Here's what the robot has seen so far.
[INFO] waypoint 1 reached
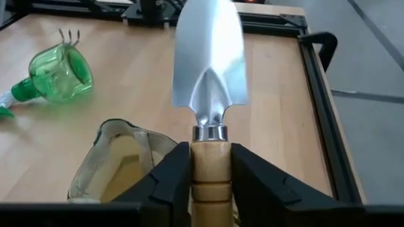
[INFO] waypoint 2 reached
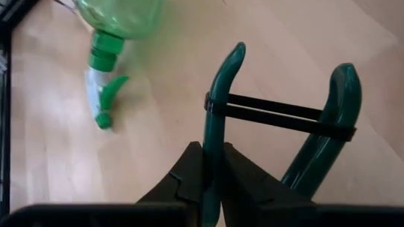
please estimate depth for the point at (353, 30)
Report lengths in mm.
187

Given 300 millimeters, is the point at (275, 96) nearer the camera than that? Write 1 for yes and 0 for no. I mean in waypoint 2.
1

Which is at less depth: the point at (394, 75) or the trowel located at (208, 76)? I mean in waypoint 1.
trowel located at (208, 76)

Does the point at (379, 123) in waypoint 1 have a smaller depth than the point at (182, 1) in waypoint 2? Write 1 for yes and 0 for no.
0

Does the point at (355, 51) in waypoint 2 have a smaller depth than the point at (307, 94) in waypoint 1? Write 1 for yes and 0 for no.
1

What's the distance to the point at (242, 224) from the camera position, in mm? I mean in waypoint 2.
71

